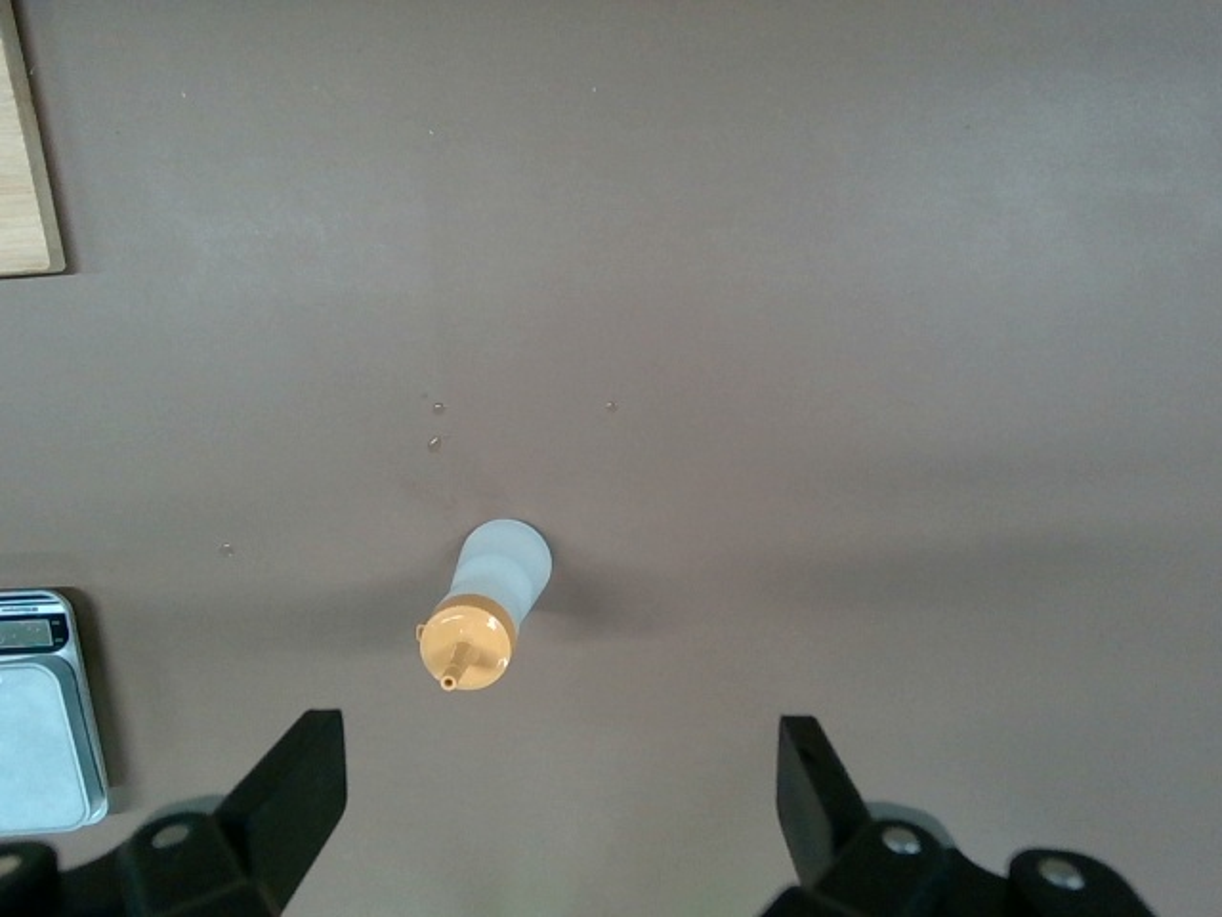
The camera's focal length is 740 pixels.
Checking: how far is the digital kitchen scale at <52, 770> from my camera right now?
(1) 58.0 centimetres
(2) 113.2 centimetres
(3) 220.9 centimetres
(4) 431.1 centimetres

1

